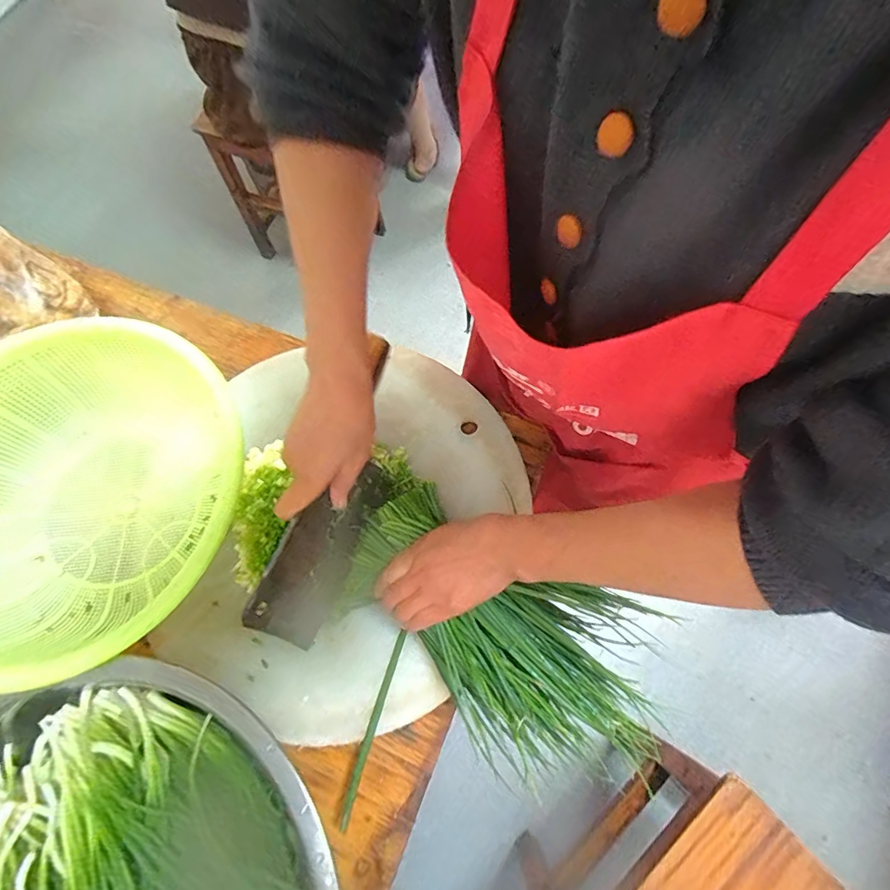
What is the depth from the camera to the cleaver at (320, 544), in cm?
41.6
